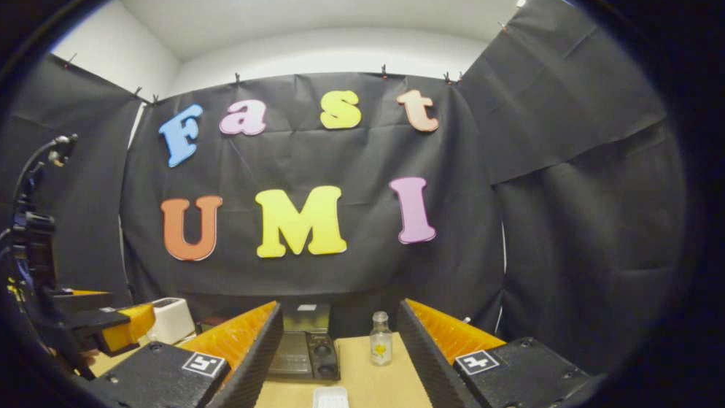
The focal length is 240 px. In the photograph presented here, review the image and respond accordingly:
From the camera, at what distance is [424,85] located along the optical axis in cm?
114.3

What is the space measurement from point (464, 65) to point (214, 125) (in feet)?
6.339

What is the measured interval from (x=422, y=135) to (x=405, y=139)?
10.2 centimetres

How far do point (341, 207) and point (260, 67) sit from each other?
4.471 feet

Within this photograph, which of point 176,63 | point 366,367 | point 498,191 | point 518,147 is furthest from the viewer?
point 176,63

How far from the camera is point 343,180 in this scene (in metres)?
0.961

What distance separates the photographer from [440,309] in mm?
881

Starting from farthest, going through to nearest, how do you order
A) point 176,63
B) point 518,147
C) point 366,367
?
point 176,63 > point 518,147 > point 366,367

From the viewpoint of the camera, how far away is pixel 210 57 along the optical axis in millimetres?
1302

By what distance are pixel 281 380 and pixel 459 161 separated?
1196 mm

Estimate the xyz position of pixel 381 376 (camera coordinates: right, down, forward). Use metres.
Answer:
(0.069, 0.509, 0.452)

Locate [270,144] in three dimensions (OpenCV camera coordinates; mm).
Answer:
(-396, -302, 937)

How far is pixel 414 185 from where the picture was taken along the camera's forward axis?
3.230ft

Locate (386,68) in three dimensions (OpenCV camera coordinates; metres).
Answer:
(0.174, -0.929, 1.191)

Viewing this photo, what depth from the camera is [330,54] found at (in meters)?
1.388

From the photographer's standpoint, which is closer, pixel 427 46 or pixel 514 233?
pixel 514 233

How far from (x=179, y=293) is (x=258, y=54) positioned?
1.895 meters

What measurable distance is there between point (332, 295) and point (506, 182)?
0.937 meters

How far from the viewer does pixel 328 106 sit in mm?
1016

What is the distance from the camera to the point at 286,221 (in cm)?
88.8

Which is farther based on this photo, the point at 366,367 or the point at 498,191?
the point at 498,191

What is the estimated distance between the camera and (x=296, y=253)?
0.866 meters

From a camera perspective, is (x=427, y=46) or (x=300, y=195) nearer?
(x=300, y=195)
